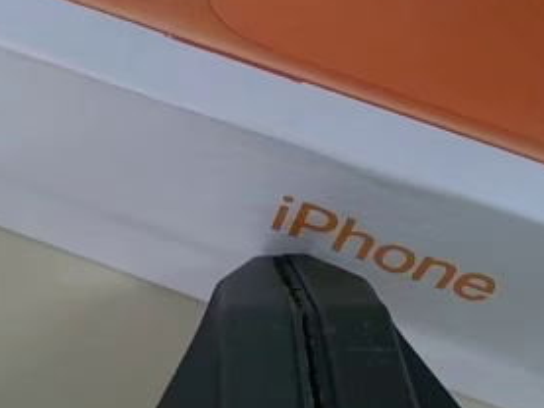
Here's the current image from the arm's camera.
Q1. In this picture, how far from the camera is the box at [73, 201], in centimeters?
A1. Around 9.9 cm.

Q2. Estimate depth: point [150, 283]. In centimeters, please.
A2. Approximately 11.0 cm.

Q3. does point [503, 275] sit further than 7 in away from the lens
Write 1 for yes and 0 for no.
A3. 0

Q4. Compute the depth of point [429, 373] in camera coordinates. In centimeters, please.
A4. About 7.0 cm.

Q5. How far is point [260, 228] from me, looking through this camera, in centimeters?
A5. Somewhere near 9.4 cm.

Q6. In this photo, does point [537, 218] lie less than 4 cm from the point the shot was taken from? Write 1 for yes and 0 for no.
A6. 0

